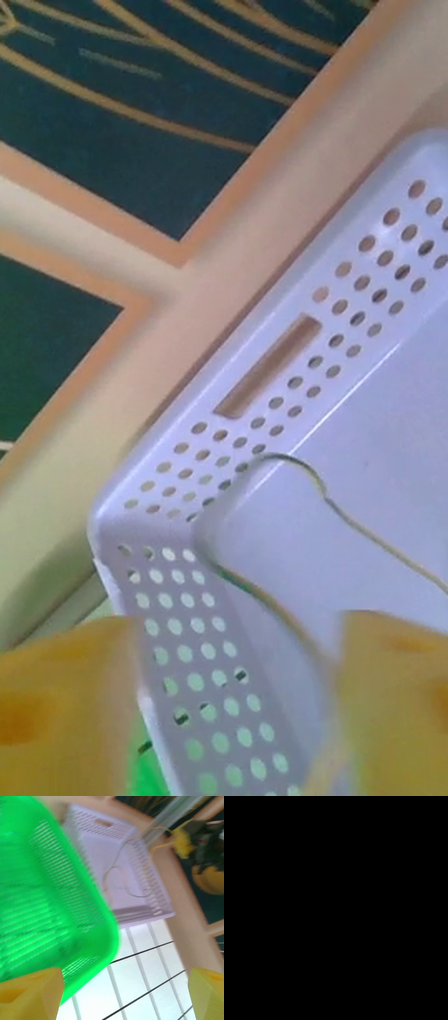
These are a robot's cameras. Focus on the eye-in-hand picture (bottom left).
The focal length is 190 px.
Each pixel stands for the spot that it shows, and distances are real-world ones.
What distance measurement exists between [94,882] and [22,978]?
301 mm

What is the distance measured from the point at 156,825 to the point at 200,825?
1.164ft

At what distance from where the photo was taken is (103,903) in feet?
1.19

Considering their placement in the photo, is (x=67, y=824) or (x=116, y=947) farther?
(x=67, y=824)

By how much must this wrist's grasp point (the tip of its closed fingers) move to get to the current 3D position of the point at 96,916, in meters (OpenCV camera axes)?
(-0.039, -0.018, 0.277)

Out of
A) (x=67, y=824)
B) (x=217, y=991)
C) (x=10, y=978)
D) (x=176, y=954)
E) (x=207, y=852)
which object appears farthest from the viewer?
(x=176, y=954)

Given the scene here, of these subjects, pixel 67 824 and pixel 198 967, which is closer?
pixel 67 824

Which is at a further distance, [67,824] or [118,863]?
[118,863]

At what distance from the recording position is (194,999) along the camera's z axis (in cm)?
8.6

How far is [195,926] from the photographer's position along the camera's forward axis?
618 millimetres

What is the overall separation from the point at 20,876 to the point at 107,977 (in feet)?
0.93

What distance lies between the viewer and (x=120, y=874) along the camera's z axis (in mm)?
594

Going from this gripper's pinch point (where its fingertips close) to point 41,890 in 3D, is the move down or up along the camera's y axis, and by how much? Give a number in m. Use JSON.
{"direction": "up", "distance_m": 0.073}

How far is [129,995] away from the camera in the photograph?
0.43 meters

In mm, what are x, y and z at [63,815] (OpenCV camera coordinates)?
(-137, -263, 534)

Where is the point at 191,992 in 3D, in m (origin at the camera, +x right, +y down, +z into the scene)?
(0.039, 0.042, 0.088)

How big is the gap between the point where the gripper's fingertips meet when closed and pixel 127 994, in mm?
373

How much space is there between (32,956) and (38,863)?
20.0 centimetres

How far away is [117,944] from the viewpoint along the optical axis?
0.34 meters

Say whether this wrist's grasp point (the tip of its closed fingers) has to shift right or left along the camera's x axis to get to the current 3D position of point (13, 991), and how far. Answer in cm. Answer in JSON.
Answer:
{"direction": "left", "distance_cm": 4.6}

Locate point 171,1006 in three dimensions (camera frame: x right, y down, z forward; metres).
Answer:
(0.161, 0.268, 0.488)

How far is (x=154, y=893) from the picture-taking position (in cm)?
58.6

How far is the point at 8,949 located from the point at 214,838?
42.9 centimetres

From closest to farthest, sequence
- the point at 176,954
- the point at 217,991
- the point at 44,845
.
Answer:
the point at 217,991, the point at 44,845, the point at 176,954

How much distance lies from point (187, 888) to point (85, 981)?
0.51m

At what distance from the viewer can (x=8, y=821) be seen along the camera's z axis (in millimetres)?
391

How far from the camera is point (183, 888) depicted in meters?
0.65
